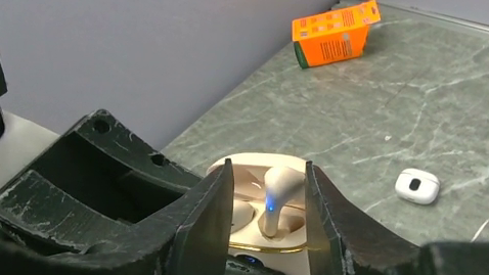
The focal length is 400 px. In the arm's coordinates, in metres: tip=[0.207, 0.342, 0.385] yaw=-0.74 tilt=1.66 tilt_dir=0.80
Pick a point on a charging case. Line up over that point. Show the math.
Charging case: pixel (284, 251)
Where the gripper would land: (272, 184)
Gap right in the image ~ -0.001 m
Gap up in the image ~ -0.018 m
Image right, in the arm's axes = (cos(yaw), sin(yaw)) = (cos(-0.74), sin(-0.74)) = (0.738, -0.674)
Image up, in the arm's axes = (-sin(yaw), cos(yaw)) = (0.674, 0.738)
Move = gap right * image right + gap up * image up = -0.001 * (0.738, -0.674) + (-0.018) * (0.674, 0.738) = (-0.013, -0.013) m
Goal = tip + move = (0.207, 0.342) + (-0.013, -0.013) = (0.194, 0.329) m
Distance to move = sqrt((-0.013)**2 + (-0.013)**2) = 0.018 m
Lined up before moving (within 0.02 m)? 0.018 < 0.02, so yes
